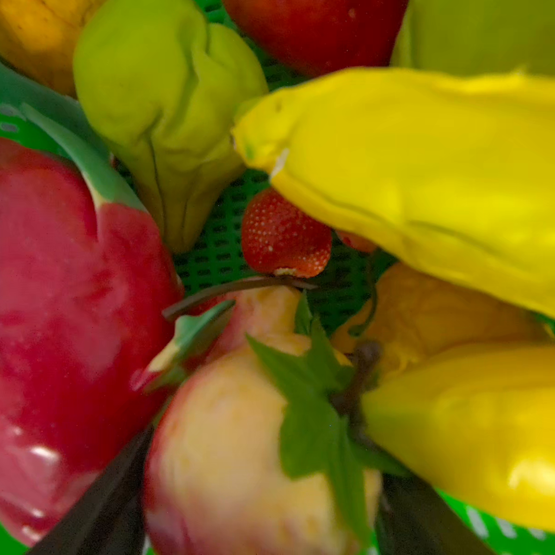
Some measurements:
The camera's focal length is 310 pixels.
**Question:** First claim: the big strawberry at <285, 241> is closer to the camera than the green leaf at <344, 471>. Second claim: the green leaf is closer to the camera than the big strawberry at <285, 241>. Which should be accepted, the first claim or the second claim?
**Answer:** The second claim

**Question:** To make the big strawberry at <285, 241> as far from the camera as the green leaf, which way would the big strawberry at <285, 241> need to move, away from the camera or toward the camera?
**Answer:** Toward the camera

